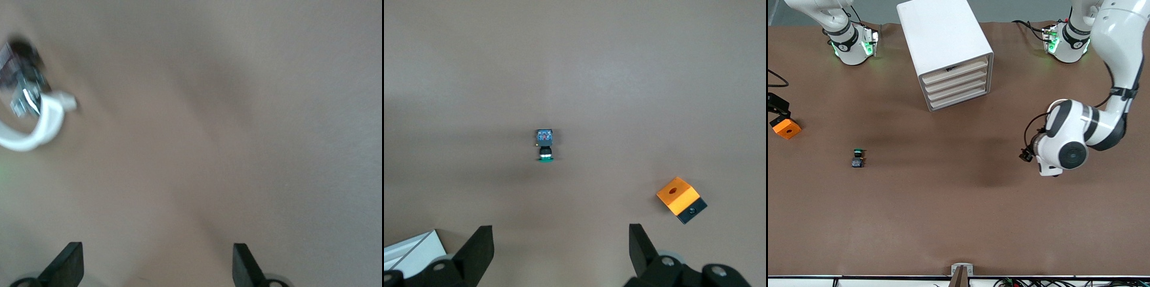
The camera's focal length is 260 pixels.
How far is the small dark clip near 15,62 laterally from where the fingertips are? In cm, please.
15 cm left
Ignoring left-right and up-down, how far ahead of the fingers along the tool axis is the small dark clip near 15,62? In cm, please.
11 cm
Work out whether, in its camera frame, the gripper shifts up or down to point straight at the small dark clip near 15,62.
Up
